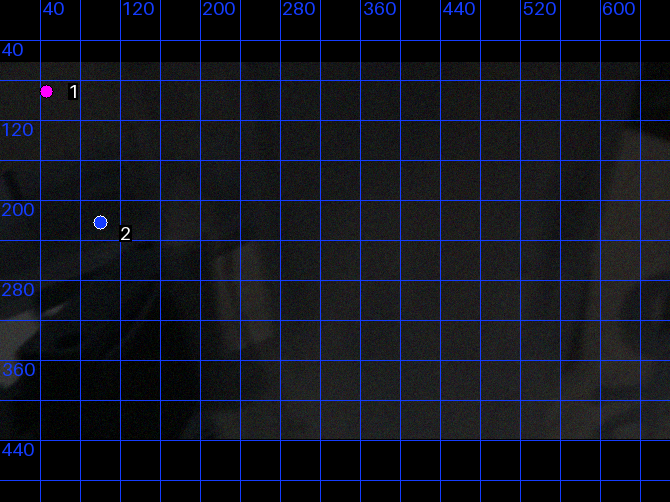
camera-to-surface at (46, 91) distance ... 1.39 meters.
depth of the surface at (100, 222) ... 1.86 meters.
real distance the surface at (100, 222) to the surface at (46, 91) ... 0.55 meters.
